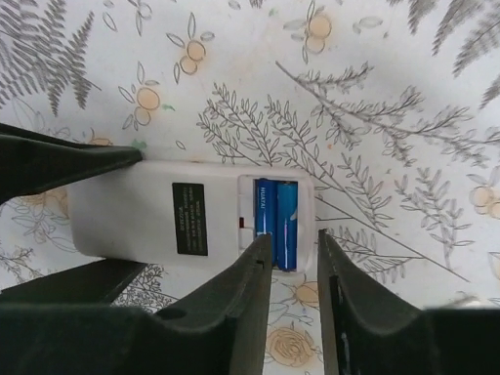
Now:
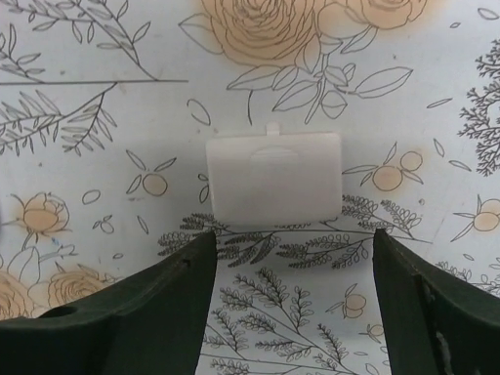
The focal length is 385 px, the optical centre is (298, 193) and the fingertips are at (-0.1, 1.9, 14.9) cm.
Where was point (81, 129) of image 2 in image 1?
[380, 266]
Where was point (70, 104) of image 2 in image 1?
[386, 251]
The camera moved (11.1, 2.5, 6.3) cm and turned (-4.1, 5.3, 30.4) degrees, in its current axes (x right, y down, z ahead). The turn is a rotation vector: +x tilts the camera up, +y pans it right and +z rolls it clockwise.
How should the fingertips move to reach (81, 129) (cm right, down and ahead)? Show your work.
Same point in image 1: (380, 266)
Lens distortion: small
With the camera's turn undone = (380, 266) rotated by (4.1, -5.3, -30.4) degrees = (362, 197)
Shift in x = 362 - 81 = 281 px
Pixels from centre = 362 - 298 = 64 px
Depth = (focal length * move right - pixels from centre * move ahead) / shift = (385 * 11.1 - 64 * 6.3) / 281 = (4273.5 - 403.2) / 281 = 3870.3 / 281 = 13.8 cm
Right of the camera = (x - centre x) * depth / focal length = (81 - 298) * 13.8 / 385 = -7.8 cm
Down from the camera = (y - centre y) * depth / focal length = (129 - 193) * 13.8 / 385 = -2.3 cm
From the fingertips = (right, down, depth) - fingertips = (-7.8, -2.3, 13.8) - (-0.1, 1.9, 14.9) = (-7.7, -4.2, -1.1) cm
Between the fingers? no
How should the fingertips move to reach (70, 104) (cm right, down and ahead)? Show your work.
Same point in image 1: (386, 251)
Lens distortion: small
With the camera's turn undone = (386, 251) rotated by (4.1, -5.3, -30.4) degrees = (360, 181)
Shift in x = 360 - 70 = 290 px
Pixels from centre = 360 - 298 = 62 px
Depth = (focal length * move right - pixels from centre * move ahead) / shift = (385 * 11.1 - 62 * 6.3) / 290 = (4273.5 - 390.6) / 290 = 3882.9 / 290 = 13.4 cm
Right of the camera = (x - centre x) * depth / focal length = (70 - 298) * 13.4 / 385 = -7.9 cm
Down from the camera = (y - centre y) * depth / focal length = (104 - 193) * 13.4 / 385 = -3.1 cm
From the fingertips = (right, down, depth) - fingertips = (-7.9, -3.1, 13.4) - (-0.1, 1.9, 14.9) = (-7.8, -5.0, -1.5) cm
Between the fingers? no
